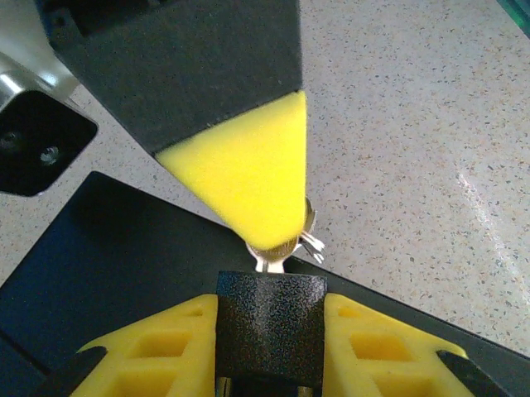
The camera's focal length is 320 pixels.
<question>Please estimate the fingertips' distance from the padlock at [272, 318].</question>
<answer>0.4 in</answer>
